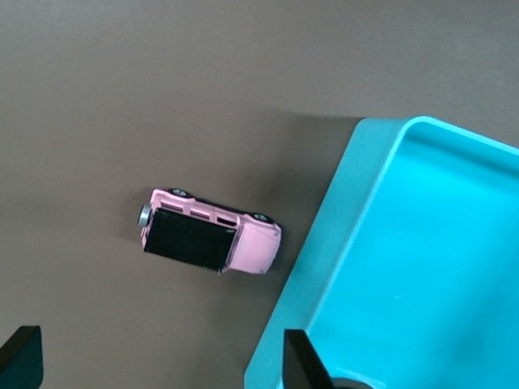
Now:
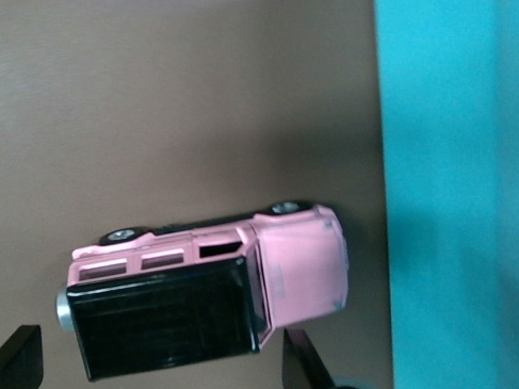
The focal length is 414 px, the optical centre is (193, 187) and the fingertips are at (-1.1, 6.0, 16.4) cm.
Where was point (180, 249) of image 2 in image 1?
[208, 213]
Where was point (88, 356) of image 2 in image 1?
[151, 243]
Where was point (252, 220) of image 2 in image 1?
[243, 215]
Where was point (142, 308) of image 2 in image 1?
[184, 230]
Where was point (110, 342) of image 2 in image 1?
[161, 239]
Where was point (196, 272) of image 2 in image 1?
[213, 226]
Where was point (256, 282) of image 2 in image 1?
[233, 243]
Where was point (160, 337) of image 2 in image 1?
[184, 246]
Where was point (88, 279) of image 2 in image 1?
[166, 207]
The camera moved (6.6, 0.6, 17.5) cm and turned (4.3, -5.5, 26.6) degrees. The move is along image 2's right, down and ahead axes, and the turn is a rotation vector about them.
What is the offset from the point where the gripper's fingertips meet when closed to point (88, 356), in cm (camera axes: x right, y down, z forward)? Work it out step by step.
In image 1: (151, 243)
Lens distortion: small
Without the rotation = (151, 243) rotated by (-4.3, 5.5, -26.6) degrees = (226, 278)
Shift in x = 226 − 88 = 138 px
Pixels from centre = 226 − 193 = 33 px
Depth = (focal length × move right − pixels from centre × move ahead) ÷ shift = (414 × 6.6 − 33 × 17.5) ÷ 138 = (2732.4 − 577.5) ÷ 138 = 2154.9 ÷ 138 = 15.6 cm
Right of the camera = (x − centre x) × depth ÷ focal length = (88 − 193) × 15.6 ÷ 414 = -4.0 cm
Down from the camera = (y − centre y) × depth ÷ focal length = (356 − 187) × 15.6 ÷ 414 = 6.4 cm
From the fingertips = (right, down, depth) − fingertips = (-4.0, 6.4, 15.6) − (-1.1, 6.0, 16.4) = (-2.9, 0.4, -0.8) cm
If I closed now, would that point be between the fingertips? maybe
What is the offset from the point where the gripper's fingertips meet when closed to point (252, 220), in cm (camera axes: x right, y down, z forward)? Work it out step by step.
In image 1: (243, 215)
Lens distortion: small
Without the rotation = (243, 215) rotated by (-4.3, 5.5, -26.6) degrees = (298, 211)
Shift in x = 298 − 252 = 46 px
Pixels from centre = 298 − 193 = 105 px
Depth = (focal length × move right − pixels from centre × move ahead) ÷ shift = (414 × 6.6 − 105 × 17.5) ÷ 46 = (2732.4 − 1837.5) ÷ 46 = 894.9 ÷ 46 = 19.5 cm
Right of the camera = (x − centre x) × depth ÷ focal length = (252 − 193) × 19.5 ÷ 414 = 2.8 cm
Down from the camera = (y − centre y) × depth ÷ focal length = (220 − 187) × 19.5 ÷ 414 = 1.6 cm
From the fingertips = (right, down, depth) − fingertips = (2.8, 1.6, 19.5) − (-1.1, 6.0, 16.4) = (3.9, -4.4, 3.1) cm
If I closed now, would that point be between the fingertips? no
